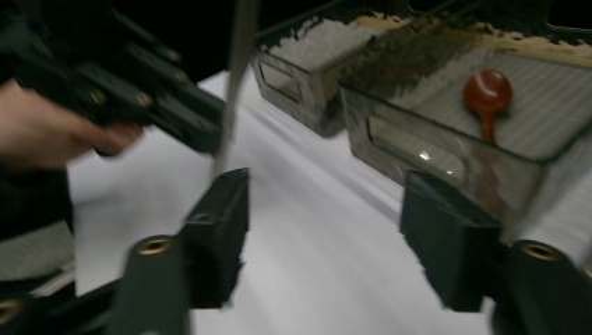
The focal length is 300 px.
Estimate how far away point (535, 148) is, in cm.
24.3
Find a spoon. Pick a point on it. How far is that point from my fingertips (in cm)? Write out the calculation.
Where the fingertips would meet: pixel (319, 185), depth ≈ 11.2 cm
Spoon: pixel (487, 94), depth ≈ 28.0 cm
Forward = object depth − fingertip depth = 28.0 − 11.2 = 16.8 cm
Right of the fingertips ≈ 16.9 cm
Down from the fingertips ≈ -7.5 cm
Total distance = √(forward² + right² + down²) = √(16.8² + 16.9² + (-7.5)²) = 25.0 cm
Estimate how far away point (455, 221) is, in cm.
7.1
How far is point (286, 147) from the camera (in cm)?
32.5
